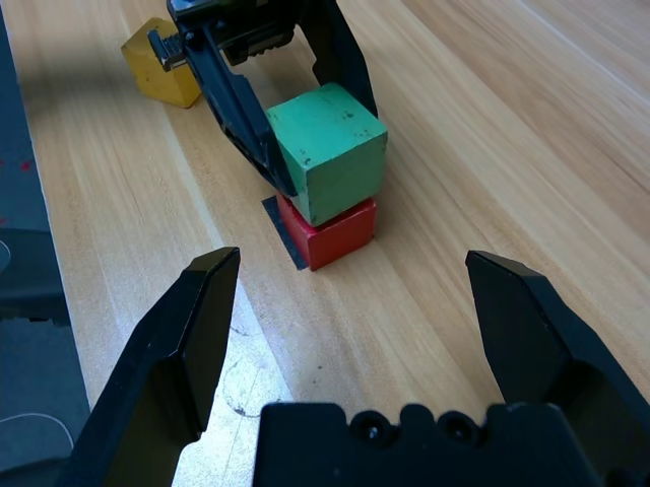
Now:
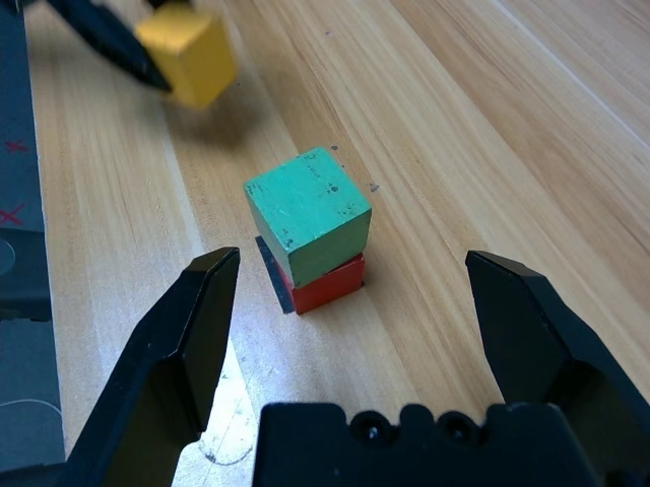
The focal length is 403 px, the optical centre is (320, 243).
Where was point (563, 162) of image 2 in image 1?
[552, 110]
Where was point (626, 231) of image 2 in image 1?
[618, 168]
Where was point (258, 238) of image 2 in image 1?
[265, 202]
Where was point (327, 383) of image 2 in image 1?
[348, 331]
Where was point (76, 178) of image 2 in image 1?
[74, 158]
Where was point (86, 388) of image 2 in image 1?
[107, 356]
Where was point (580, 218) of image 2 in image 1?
[574, 160]
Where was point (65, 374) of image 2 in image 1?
[84, 346]
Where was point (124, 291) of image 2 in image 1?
[135, 262]
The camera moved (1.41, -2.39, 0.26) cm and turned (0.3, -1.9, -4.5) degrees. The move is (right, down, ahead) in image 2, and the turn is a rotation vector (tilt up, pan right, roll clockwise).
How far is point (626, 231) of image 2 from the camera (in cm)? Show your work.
Match in image 1: (618, 168)
Lens distortion: small
Corrected for the turn = (618, 168) rotated by (-0.3, 1.9, 4.5) degrees = (644, 193)
Disparity in y = 193 - 231 = -38 px
Pixels from centre = 193 - 243 = -50 px
Depth = (focal length × move down - pixels from centre × move ahead) / disparity = (403 × (-2.39) - (-50) × 0.26) / (-38) = (-963.17 - (-13)) / (-38) = -950.17 / (-38) = 25.0 cm
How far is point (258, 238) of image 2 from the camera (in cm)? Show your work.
Match in image 1: (265, 202)
Lens distortion: small
Corrected for the turn = (265, 202) rotated by (-0.3, 1.9, 4.5) degrees = (282, 201)
Disparity in y = 201 - 238 = -37 px
Pixels from centre = 201 - 243 = -42 px
Depth = (focal length × move down - pixels from centre × move ahead) / disparity = (403 × (-2.39) - (-42) × 0.26) / (-37) = (-963.17 - (-10.92)) / (-37) = -952.25 / (-37) = 25.7 cm
